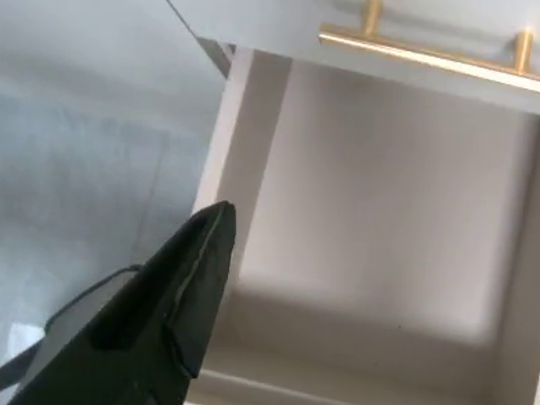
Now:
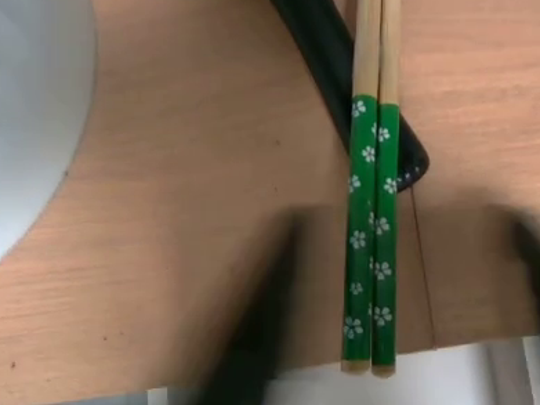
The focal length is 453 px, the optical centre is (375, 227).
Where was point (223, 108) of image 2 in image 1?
out of view
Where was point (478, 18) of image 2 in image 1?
out of view
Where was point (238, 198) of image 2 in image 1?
out of view
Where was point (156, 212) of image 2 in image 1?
out of view
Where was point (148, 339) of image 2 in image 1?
out of view
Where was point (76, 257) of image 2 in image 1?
out of view
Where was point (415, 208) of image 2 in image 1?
out of view
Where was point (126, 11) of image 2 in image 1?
out of view
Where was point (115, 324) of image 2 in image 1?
out of view
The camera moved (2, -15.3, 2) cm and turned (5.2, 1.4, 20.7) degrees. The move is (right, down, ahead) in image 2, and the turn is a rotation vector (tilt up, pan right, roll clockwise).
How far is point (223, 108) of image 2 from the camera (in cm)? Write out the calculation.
Same point in image 1: out of view, so can't triangulate
Depth by eye ≈ 15.6 cm
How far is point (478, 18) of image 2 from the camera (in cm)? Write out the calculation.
Same point in image 1: out of view, so can't triangulate
Depth by eye ≈ 16.9 cm
